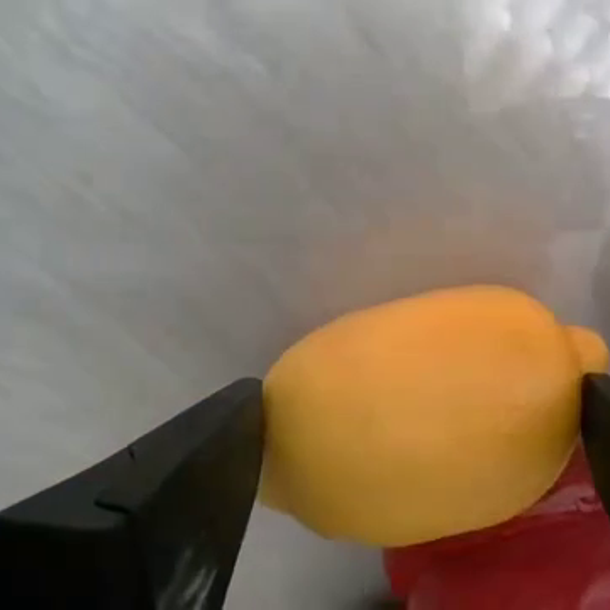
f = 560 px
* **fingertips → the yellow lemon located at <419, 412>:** 1 cm
